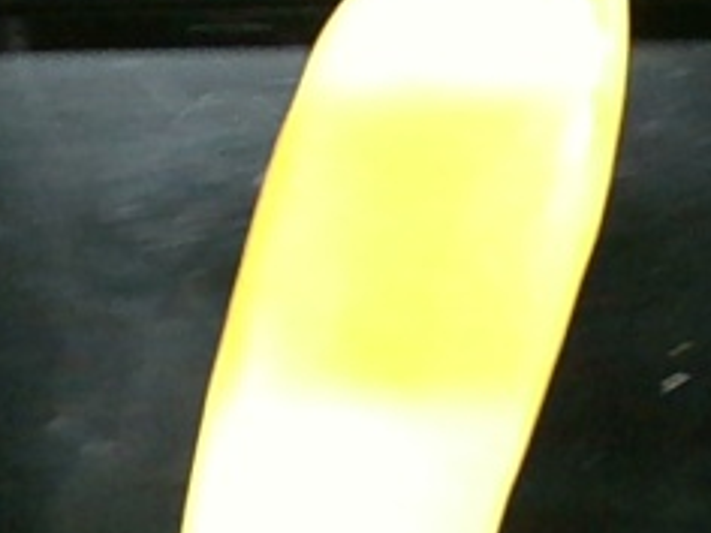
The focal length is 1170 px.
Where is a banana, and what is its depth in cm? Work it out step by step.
Pixel: (420, 242)
Edges: (216, 371), (524, 444)
Apparent span = sqrt((524 - 216)^2 + (444 - 371)^2) = 317 px
Physical span ≈ 3.1 cm
Distance from the camera = focal length * physical span / apparent span = 1170 * 3.1 / 317 = 11.4 cm
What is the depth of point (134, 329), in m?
0.312
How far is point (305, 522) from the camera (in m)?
0.114
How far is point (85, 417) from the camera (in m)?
0.317
